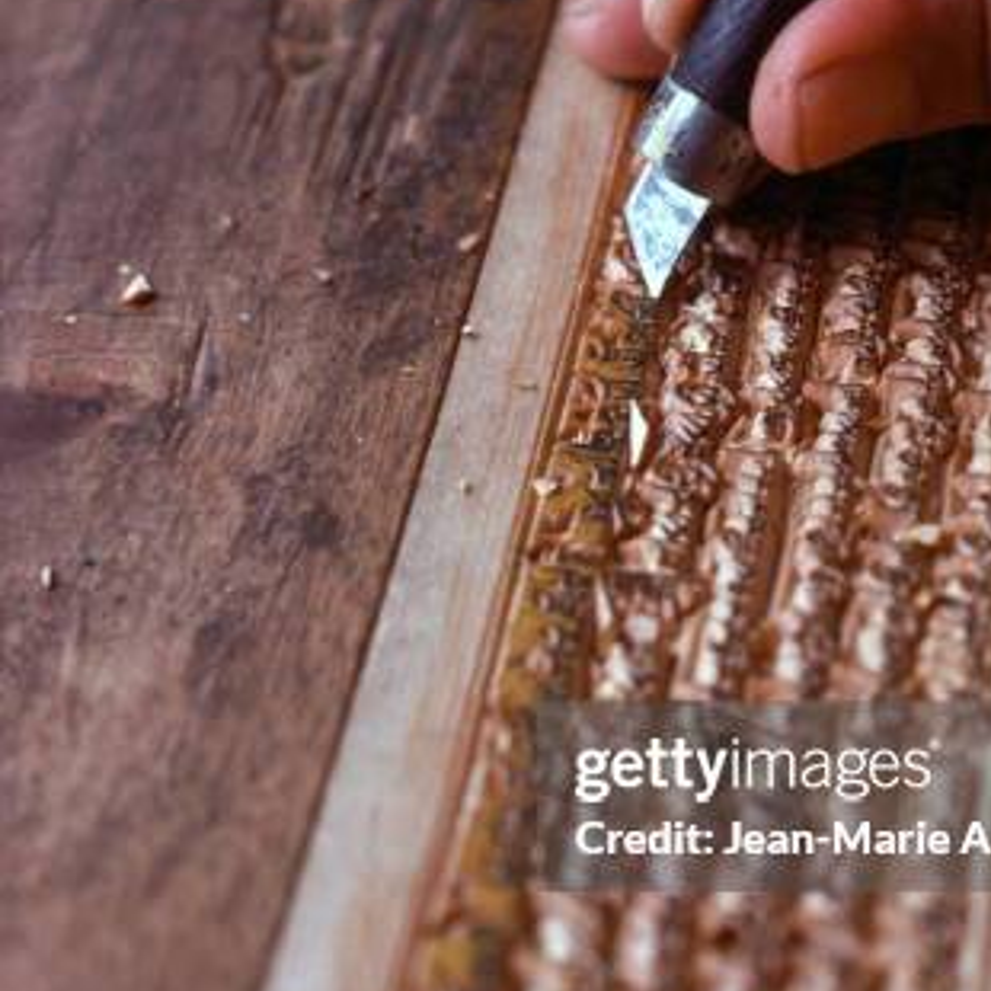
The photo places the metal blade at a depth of fourteen inches.
